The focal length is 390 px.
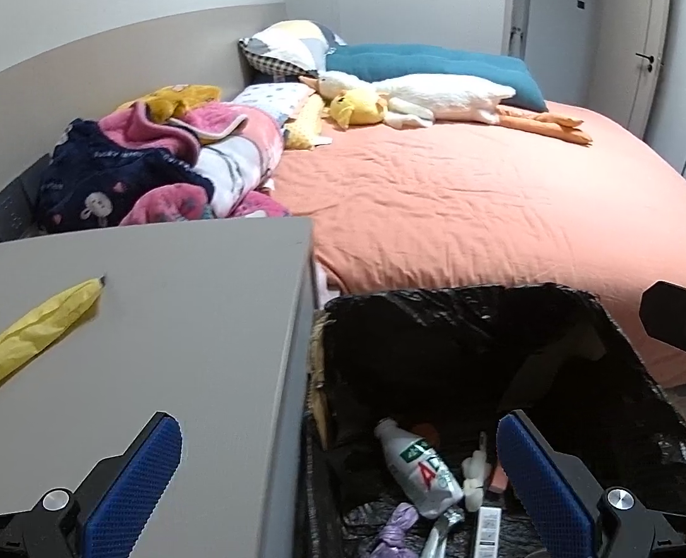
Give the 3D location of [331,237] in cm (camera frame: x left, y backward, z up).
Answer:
(2.3, -80.3, 8.5)

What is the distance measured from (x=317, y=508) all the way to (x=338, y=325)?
0.622 feet

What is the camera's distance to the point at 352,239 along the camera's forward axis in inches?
31.40

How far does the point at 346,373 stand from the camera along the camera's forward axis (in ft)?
1.36

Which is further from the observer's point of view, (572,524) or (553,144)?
(553,144)

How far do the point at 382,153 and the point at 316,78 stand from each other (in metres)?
0.70

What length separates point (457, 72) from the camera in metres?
1.51

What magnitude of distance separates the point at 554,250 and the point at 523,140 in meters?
0.67

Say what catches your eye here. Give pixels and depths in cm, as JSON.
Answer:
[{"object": "black bag", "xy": [466, 299], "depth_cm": 40.3}, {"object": "yellow wrapper", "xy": [36, 331], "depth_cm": 22.8}, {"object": "purple wrapper", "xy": [390, 552], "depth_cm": 35.5}, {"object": "small white bottle", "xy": [418, 470], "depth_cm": 40.9}, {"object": "grey bedside table", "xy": [188, 318], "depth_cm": 25.3}]

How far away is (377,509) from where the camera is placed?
41.2 cm

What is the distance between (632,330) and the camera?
0.77 m

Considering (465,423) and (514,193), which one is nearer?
(465,423)

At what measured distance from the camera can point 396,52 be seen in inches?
66.97

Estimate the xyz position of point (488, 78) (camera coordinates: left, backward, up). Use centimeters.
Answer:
(-64.1, -149.8, 90.9)

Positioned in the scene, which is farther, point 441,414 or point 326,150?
point 326,150

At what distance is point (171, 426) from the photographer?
9.9 centimetres

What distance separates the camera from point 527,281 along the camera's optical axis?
0.75 m

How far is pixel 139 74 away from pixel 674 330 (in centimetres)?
105.1
